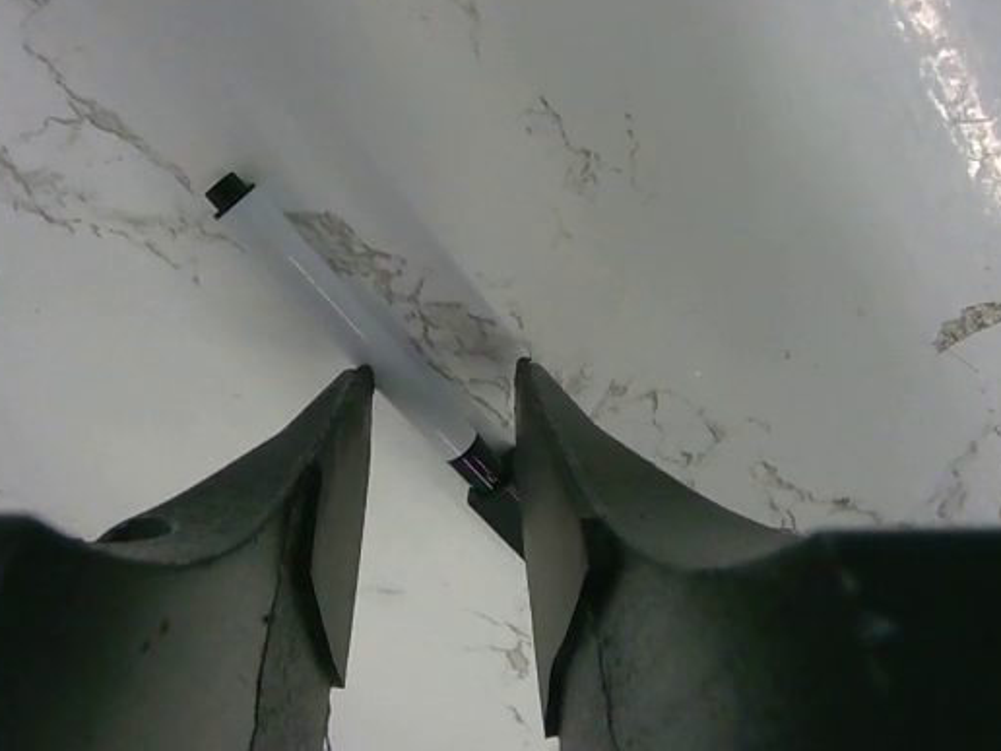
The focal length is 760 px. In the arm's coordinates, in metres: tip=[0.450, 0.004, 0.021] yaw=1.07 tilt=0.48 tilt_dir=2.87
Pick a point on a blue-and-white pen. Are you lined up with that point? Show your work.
Blue-and-white pen: at (357, 323)
Where the gripper would land: (446, 361)
Error right in the image: about -0.018 m
Error up in the image: about 0.008 m
Image right, in the arm's axes = (cos(yaw), sin(yaw)) = (cos(1.07), sin(1.07)) = (0.480, 0.877)
Image up, in the arm's axes = (-sin(yaw), cos(yaw)) = (-0.877, 0.480)
Move = error right * image right + error up * image up = -0.018 * (0.480, 0.877) + 0.008 * (-0.877, 0.480) = (-0.016, -0.012) m
Target = tip + move = (0.450, 0.004) + (-0.016, -0.012) = (0.434, -0.008) m
Distance to move = sqrt((-0.016)^2 + (-0.012)^2) = 0.02000 m
Lined up (within 0.02 m)? 0.02000 >= 0.02, so no
